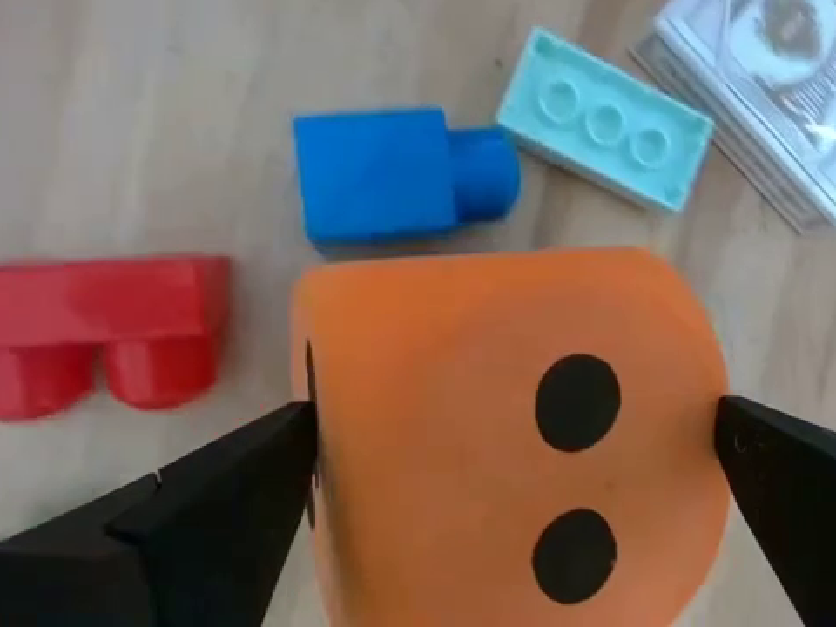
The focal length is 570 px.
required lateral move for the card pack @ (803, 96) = right
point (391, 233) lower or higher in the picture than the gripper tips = higher
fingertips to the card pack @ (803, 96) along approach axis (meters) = 0.093
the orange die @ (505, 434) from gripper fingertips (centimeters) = 1.2
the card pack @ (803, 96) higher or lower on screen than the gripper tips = higher
